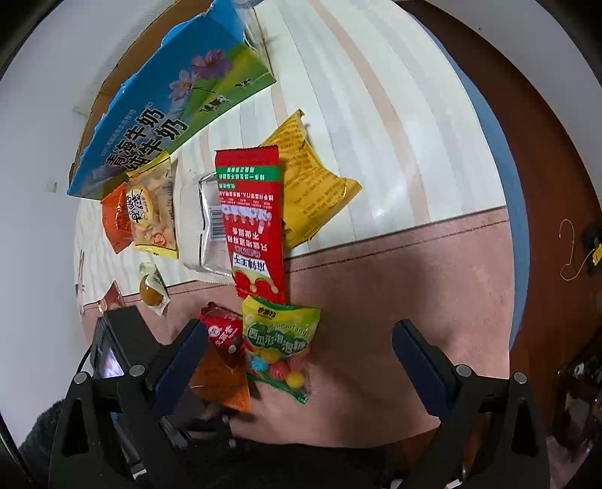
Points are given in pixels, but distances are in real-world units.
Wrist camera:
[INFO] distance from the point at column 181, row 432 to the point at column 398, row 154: 29.4 cm
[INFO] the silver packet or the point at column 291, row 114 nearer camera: the point at column 291, row 114
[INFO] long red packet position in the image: column 252, row 222
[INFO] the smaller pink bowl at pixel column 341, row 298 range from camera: not visible
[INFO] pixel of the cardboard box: column 166, row 90
